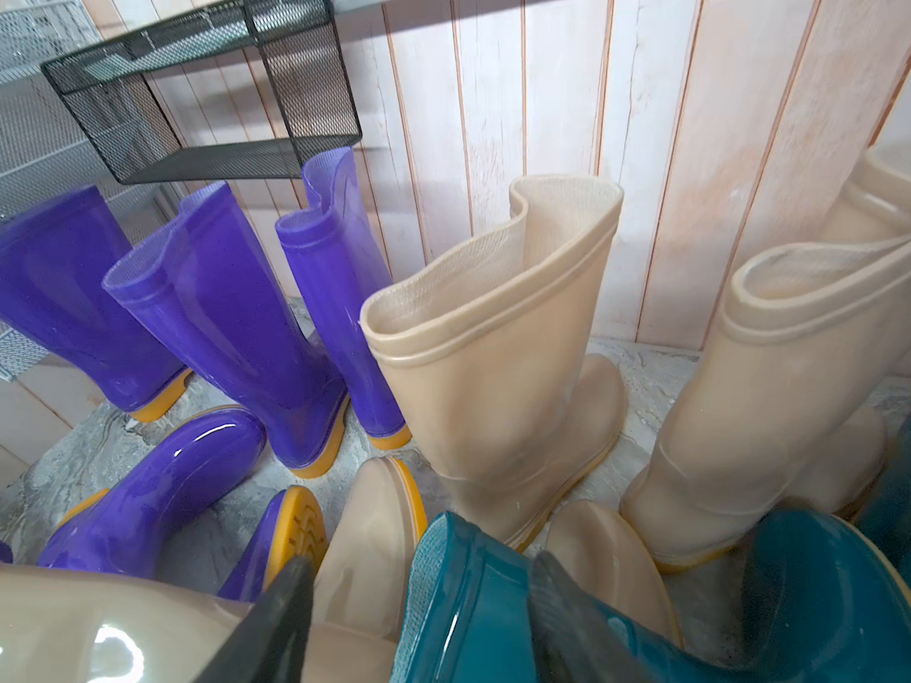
Prompt: When rendering a z-buffer whose values increase with distance from the camera, which has the smaller value, the corner teal boot @ (x=843, y=647) or the purple boot @ (x=195, y=282)?
A: the corner teal boot
B: the purple boot
Response: A

Prompt: Suppose the robot spins its wrist half a turn around the camera's viewing axis. Would the corner teal boot @ (x=843, y=647) then appear left or right of the purple boot @ (x=195, y=282)?
A: left
B: right
Response: A

Prompt: Which way should the wrist camera pan, right or left, to push the corner teal boot @ (x=843, y=647) out of the image soonest?
A: left
B: right
Response: A

Prompt: If you index the photo as a matrix with rows counted from the top, does the corner teal boot @ (x=843, y=647) sit in an earlier row than the purple boot @ (x=195, y=282)?
A: yes
B: no
Response: B

Prompt: In a top-to-bottom list of what's in the photo, would the purple boot @ (x=195, y=282) be placed after the corner teal boot @ (x=843, y=647)?
A: no
B: yes
Response: A

Prompt: Applying a synthetic depth-of-field filter focused right near the lens, which would lose more detail, the purple boot @ (x=195, y=282) or the corner teal boot @ (x=843, y=647)?
A: the purple boot
B: the corner teal boot
Response: A

